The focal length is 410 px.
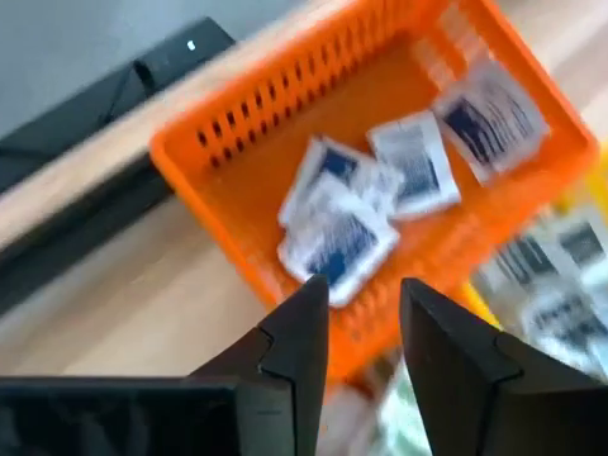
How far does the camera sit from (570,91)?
0.775 feet

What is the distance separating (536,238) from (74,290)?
9.04 inches

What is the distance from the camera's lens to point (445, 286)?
0.512 feet

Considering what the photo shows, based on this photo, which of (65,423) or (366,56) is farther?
(366,56)

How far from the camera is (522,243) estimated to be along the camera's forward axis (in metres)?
0.204

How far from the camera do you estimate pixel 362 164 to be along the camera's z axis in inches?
8.06

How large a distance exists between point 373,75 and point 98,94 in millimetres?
462

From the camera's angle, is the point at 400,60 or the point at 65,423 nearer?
the point at 65,423

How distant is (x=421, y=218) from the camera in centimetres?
21.1

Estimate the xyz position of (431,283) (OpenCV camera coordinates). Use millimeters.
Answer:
(51, 22, 161)

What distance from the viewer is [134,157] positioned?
0.624 ft

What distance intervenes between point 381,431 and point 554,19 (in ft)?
0.834

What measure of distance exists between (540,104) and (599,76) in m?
0.108

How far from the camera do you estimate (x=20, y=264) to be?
180mm

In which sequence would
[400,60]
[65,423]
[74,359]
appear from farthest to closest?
1. [400,60]
2. [74,359]
3. [65,423]

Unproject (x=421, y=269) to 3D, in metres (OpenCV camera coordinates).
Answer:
(0.055, 0.019, 0.188)

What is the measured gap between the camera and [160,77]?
22.21 inches

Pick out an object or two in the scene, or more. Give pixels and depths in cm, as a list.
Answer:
- white square packets (409, 171): 20.9 cm
